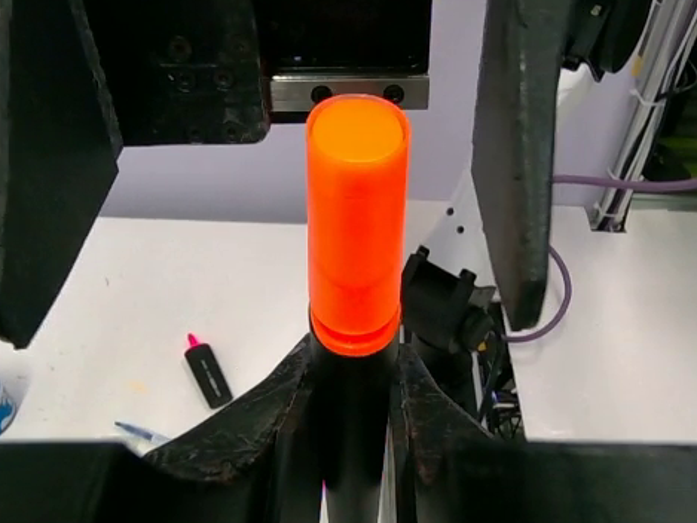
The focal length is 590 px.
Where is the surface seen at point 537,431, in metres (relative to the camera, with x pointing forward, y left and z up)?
(0.553, -0.185, -0.166)

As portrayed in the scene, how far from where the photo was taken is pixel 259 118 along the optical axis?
16.4cm

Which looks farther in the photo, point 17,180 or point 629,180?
point 629,180

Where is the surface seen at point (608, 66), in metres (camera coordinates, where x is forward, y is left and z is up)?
(0.438, -0.198, 0.149)

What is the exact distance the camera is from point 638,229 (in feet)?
2.560

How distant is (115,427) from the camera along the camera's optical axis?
558mm

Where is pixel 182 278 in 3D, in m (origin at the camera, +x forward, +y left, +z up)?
(0.715, 0.200, -0.021)

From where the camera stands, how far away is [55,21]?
12.4cm

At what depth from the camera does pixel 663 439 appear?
54.2 centimetres

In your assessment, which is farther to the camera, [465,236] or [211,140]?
[465,236]

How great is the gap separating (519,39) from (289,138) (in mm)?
676

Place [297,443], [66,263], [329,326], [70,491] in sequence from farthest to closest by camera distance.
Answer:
[66,263], [329,326], [297,443], [70,491]

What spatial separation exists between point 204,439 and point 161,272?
67.3cm

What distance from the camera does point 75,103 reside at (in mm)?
130

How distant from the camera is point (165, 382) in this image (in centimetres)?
59.8

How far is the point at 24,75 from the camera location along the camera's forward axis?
0.112 meters

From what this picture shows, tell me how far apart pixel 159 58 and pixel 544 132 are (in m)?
0.103

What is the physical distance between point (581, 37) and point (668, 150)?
2.266 m

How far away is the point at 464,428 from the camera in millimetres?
84

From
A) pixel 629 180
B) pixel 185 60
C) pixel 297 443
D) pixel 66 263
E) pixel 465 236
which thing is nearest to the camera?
pixel 297 443

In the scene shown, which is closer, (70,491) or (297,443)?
(70,491)

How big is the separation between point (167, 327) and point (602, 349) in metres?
0.483

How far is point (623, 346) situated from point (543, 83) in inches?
23.87
